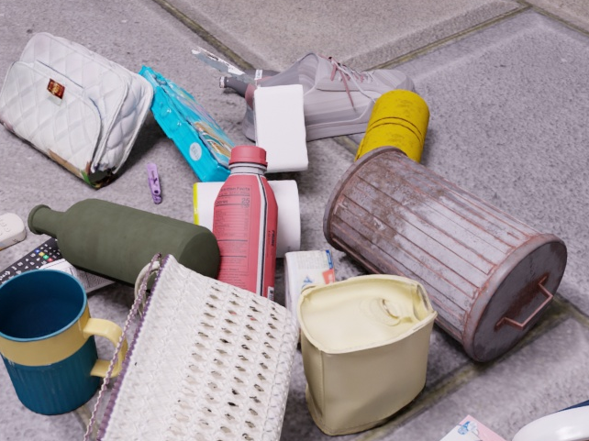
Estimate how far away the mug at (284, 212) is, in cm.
87.1
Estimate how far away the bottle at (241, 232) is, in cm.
79.5
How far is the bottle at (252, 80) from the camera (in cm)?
110.6
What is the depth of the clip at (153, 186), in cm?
96.6
